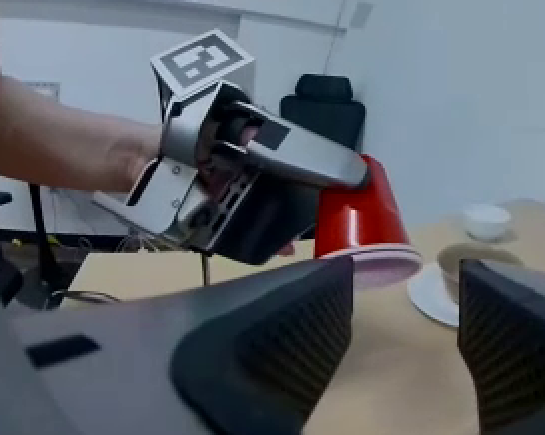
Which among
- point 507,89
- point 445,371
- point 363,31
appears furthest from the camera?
point 363,31

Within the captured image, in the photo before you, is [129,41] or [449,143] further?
[129,41]

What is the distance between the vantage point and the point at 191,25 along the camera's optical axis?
165.0 centimetres

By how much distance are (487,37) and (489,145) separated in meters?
0.405

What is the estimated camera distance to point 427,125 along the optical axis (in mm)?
1143

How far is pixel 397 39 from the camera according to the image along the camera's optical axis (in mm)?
1262

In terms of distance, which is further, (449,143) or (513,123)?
(449,143)

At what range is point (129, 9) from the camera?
5.127ft

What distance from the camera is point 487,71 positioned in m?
0.760

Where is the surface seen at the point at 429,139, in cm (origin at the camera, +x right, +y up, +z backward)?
(65.3, 31.1, -114.2)

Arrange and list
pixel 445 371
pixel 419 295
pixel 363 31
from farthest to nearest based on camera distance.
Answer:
pixel 363 31 > pixel 419 295 > pixel 445 371

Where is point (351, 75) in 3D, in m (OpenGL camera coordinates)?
(0.457, 0.887, -1.740)

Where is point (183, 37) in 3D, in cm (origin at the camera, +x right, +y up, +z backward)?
(-59.8, 99.3, -167.7)

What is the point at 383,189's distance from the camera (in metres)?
0.188

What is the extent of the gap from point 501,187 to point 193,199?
98.1 cm

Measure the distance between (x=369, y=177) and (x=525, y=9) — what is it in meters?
0.971

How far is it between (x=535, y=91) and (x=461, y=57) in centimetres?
37.3

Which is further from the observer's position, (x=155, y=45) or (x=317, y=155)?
(x=155, y=45)

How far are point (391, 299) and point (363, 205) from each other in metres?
0.255

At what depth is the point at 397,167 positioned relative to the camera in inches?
56.00

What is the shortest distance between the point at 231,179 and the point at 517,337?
0.218 metres

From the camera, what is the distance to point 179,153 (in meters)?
0.207

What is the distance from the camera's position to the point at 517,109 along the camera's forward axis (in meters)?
0.677
